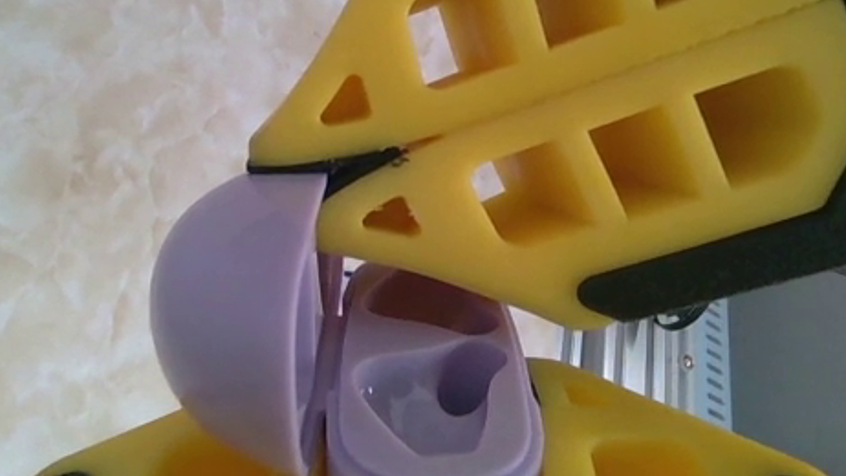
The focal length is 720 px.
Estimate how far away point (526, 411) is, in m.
0.07
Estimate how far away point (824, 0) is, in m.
0.07
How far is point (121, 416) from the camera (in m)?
0.29
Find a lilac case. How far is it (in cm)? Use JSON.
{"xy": [412, 378], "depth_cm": 7.6}
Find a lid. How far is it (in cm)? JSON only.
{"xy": [246, 324], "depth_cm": 6.2}
